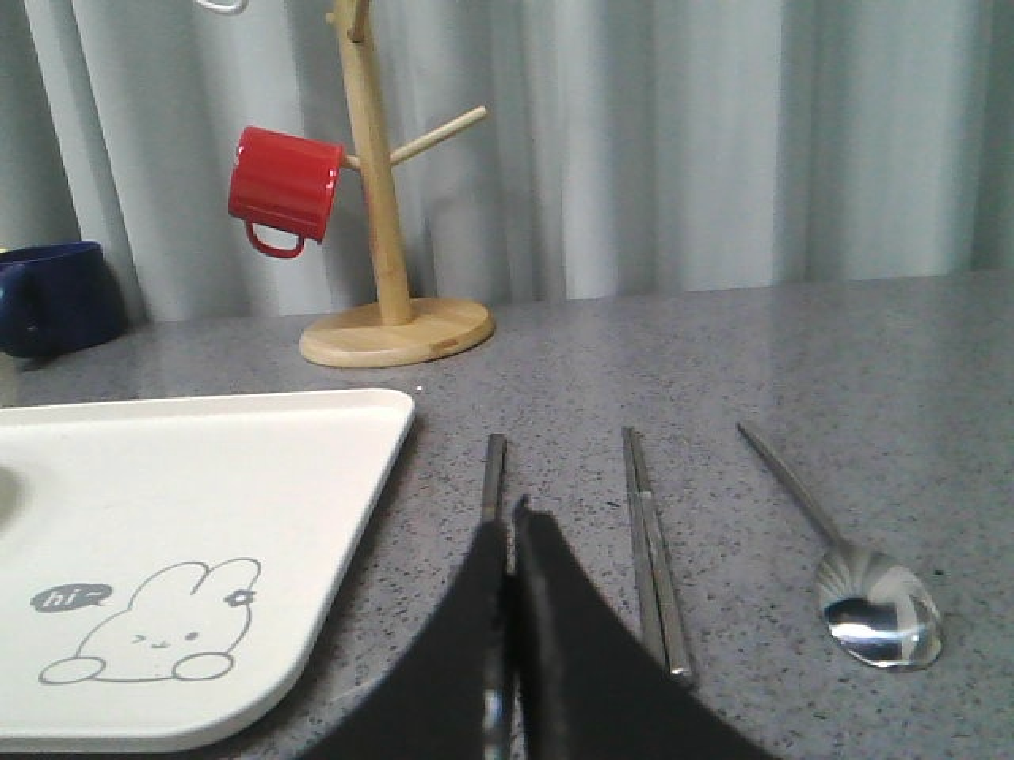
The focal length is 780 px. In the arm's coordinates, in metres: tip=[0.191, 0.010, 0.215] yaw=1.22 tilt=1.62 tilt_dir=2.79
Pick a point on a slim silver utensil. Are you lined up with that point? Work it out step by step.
Slim silver utensil: at (663, 632)
Going straight down, the gripper lands: below the image
Gap right in the image ≈ 0.037 m
Gap up in the image ≈ 0.123 m
Image right, in the arm's axes = (cos(yaw), sin(yaw)) = (cos(1.22), sin(1.22)) = (0.344, 0.939)
Image up, in the arm's axes = (-sin(yaw), cos(yaw)) = (-0.939, 0.344)
Move = gap right × image right + gap up × image up = 0.037 × (0.344, 0.939) + 0.123 × (-0.939, 0.344) = (-0.103, 0.077) m
Target = tip + move = (0.191, 0.010) + (-0.103, 0.077) = (0.088, 0.087) m
Length of the move = √((-0.103)² + 0.077²) = 0.129 m
Lined up (within 0.02 m)? 0.129 ≥ 0.02, so no
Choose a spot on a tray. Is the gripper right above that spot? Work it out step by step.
Tray: at (181, 534)
Going straight down, the gripper lands: below the image
Gap right in the image ≈ -0.161 m
Gap up in the image ≈ 0.207 m
Image right, in the arm's axes = (cos(yaw), sin(yaw)) = (cos(1.22), sin(1.22)) = (0.344, 0.939)
Image up, in the arm's axes = (-sin(yaw), cos(yaw)) = (-0.939, 0.344)
Move = gap right × image right + gap up × image up = -0.161 × (0.344, 0.939) + 0.207 × (-0.939, 0.344) = (-0.250, -0.080) m
Target = tip + move = (0.191, 0.010) + (-0.250, -0.080) = (-0.059, -0.070) m
Length of the move = √((-0.250)² + (-0.080)²) = 0.262 m
Lined up (within 0.02 m)? 0.262 ≥ 0.02, so no
